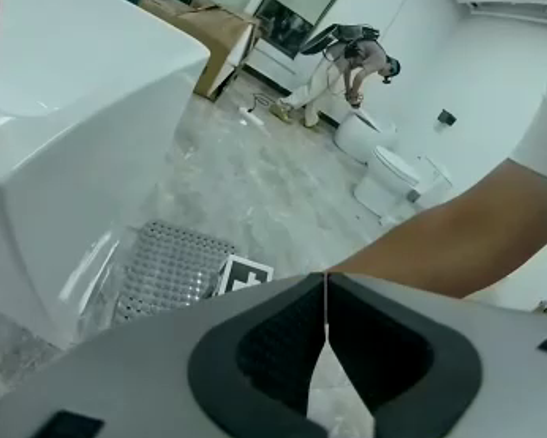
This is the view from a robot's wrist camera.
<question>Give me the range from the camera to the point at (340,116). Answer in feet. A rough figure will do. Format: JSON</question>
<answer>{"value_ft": 10}</answer>
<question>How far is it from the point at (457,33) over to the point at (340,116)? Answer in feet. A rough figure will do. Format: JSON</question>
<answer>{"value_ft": 7}</answer>
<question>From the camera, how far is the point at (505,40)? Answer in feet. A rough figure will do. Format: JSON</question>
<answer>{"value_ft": 4}</answer>
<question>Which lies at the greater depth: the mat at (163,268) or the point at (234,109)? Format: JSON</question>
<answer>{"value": "point at (234,109)"}</answer>
